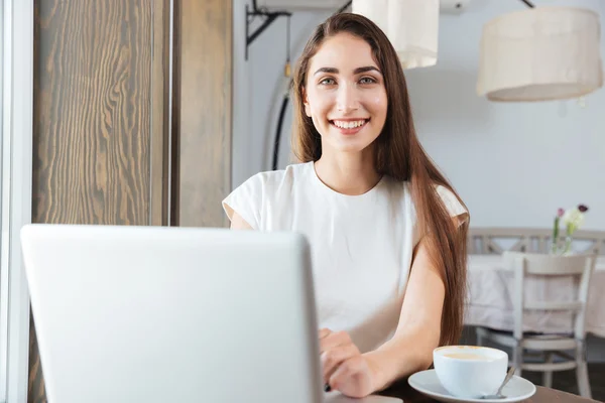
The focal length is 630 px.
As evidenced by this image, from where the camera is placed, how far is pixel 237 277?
0.48 meters

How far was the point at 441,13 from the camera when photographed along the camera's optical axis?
4473 mm

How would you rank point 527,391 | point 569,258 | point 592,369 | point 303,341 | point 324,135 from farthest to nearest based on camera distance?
point 592,369
point 569,258
point 324,135
point 527,391
point 303,341

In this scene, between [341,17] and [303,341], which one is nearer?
[303,341]

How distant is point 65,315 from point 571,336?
9.51 feet

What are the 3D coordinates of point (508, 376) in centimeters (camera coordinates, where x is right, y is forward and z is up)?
(24, 73, -20)

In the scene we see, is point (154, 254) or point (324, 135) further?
point (324, 135)

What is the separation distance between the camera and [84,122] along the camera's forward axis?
1.31 m

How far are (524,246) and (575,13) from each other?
1937 millimetres

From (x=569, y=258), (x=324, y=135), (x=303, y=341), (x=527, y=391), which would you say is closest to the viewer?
(x=303, y=341)

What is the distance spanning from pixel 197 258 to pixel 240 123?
2.94 meters

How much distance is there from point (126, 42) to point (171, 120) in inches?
12.8

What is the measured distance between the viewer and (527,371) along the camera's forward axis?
3.83 m

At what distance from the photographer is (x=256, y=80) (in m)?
4.50

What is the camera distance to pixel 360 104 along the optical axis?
43.3 inches

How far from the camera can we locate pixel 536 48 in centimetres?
291

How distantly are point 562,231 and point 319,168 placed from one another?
3487 millimetres

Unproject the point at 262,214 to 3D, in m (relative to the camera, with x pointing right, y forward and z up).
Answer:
(-0.08, 1.20, -0.02)

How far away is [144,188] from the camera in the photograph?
1479 mm

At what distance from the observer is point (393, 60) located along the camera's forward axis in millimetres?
1132

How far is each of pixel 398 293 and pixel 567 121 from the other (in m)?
3.81

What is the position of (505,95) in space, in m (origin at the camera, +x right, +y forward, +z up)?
(1.13, 3.51, 0.59)

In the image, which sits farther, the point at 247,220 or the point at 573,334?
the point at 573,334
